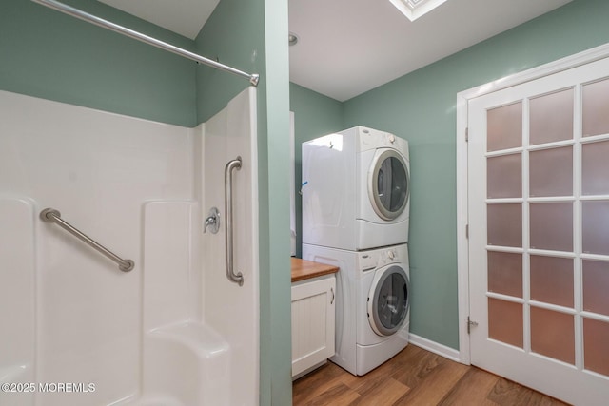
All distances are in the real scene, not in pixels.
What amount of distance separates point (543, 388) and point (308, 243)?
1.80 meters

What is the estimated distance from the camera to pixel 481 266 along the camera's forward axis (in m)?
1.79

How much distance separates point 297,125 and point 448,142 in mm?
1342

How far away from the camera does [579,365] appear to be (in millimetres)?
1407

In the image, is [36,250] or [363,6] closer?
[36,250]

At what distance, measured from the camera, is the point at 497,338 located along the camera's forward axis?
68.1 inches

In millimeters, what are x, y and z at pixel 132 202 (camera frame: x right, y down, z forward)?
(-1035, -6, 1451)

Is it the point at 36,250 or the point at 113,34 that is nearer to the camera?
the point at 36,250

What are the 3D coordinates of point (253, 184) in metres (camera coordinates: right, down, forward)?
(-0.23, -0.08, 1.10)

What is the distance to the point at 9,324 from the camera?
43.1 inches

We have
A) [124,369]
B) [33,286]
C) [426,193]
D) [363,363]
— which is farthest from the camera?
[426,193]

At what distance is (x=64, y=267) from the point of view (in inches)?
48.9

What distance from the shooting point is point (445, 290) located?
1.97 meters

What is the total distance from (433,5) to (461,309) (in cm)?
213

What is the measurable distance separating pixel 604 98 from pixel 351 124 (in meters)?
1.83

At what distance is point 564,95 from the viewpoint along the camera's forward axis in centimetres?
147

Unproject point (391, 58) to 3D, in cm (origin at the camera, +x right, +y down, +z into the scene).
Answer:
(72, -120, 201)

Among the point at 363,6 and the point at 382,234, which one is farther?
the point at 382,234

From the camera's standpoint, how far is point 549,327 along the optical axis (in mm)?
1521

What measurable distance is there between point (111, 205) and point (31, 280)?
0.47 metres

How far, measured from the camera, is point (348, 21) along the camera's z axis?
5.25 ft

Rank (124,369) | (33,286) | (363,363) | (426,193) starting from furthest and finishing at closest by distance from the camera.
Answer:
(426,193)
(363,363)
(124,369)
(33,286)

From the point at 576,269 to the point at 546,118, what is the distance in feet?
3.09
